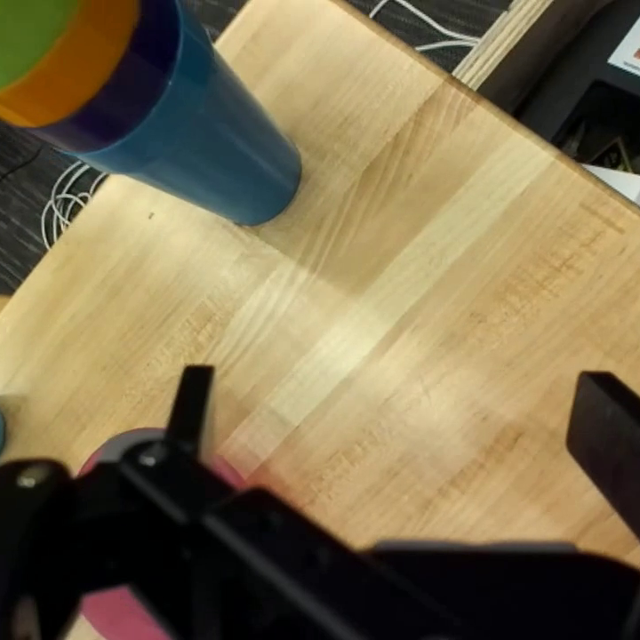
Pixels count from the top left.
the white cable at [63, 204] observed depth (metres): 1.863
